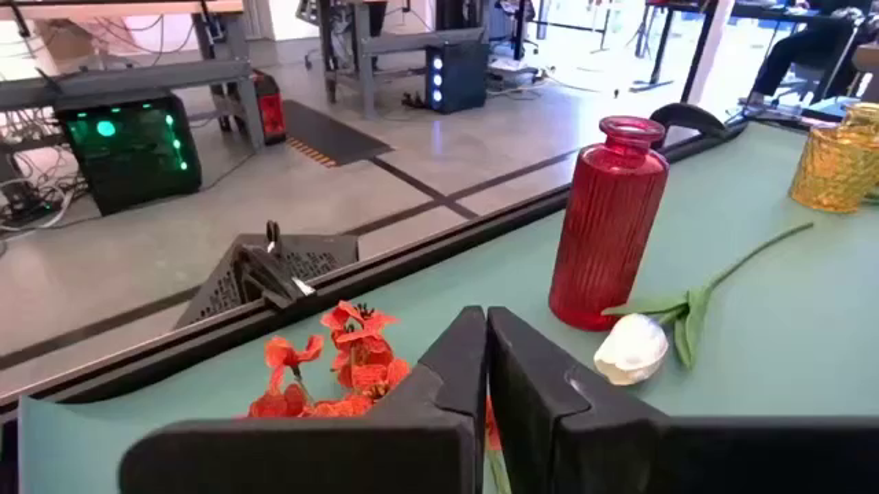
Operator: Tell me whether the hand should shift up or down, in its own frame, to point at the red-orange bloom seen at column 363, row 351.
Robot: down
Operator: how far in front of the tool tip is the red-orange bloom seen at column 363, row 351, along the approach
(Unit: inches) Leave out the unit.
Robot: 3.3
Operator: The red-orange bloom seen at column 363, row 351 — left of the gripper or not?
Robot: yes
